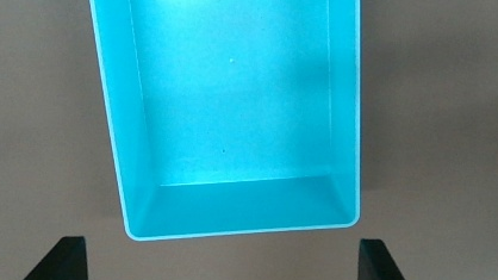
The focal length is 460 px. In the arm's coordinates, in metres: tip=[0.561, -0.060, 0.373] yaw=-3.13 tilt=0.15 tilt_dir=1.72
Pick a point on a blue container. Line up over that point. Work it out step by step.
Blue container: at (237, 63)
Going straight down, the gripper lands at: (235, 68)
Error right in the image ≈ 0.002 m
Error up in the image ≈ 0.006 m
Image right, in the arm's axes = (cos(yaw), sin(yaw)) = (cos(-3.13), sin(-3.13)) = (-1.000, -0.012)
Image up, in the arm's axes = (-sin(yaw), cos(yaw)) = (0.012, -1.000)
Move = error right × image right + error up × image up = 0.002 × (-1.000, -0.012) + 0.006 × (0.012, -1.000) = (-0.002, -0.006) m
Goal = tip + move = (0.561, -0.060) + (-0.002, -0.006) = (0.559, -0.066) m
Length of the move = √((-0.002)² + (-0.006)²) = 0.006 m
Lined up before moving (within 0.02 m)? 0.006 < 0.02, so yes
